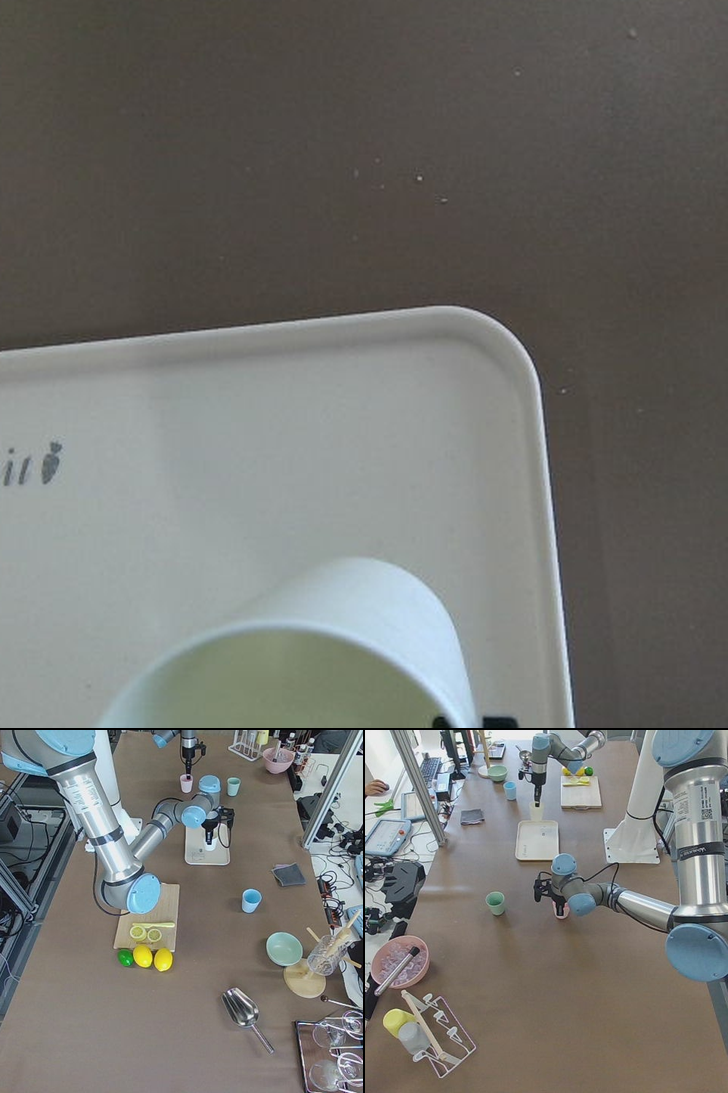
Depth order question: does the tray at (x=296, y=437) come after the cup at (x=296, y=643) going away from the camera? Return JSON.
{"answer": true}

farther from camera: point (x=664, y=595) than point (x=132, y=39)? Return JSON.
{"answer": false}

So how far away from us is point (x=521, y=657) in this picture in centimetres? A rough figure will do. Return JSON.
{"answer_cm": 26}

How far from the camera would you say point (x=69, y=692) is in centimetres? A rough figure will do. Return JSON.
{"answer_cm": 30}

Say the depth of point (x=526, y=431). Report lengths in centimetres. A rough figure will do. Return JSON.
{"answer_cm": 27}

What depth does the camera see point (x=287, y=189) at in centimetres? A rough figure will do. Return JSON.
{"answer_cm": 29}

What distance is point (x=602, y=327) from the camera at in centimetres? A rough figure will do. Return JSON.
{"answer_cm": 27}

